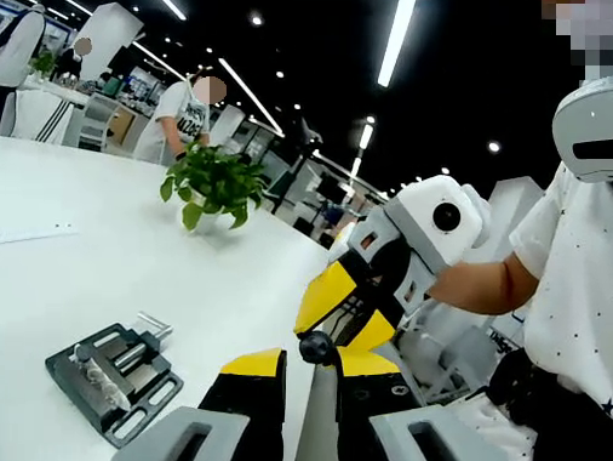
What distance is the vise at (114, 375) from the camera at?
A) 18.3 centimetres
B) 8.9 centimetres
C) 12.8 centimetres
A
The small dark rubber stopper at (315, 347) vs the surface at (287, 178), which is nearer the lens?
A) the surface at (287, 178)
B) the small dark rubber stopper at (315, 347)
B
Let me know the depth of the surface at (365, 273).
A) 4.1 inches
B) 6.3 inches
B
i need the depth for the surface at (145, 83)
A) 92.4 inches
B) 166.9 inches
B
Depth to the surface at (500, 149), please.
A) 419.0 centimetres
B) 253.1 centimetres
B
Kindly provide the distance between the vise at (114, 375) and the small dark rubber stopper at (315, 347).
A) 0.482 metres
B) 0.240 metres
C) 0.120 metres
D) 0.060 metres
B
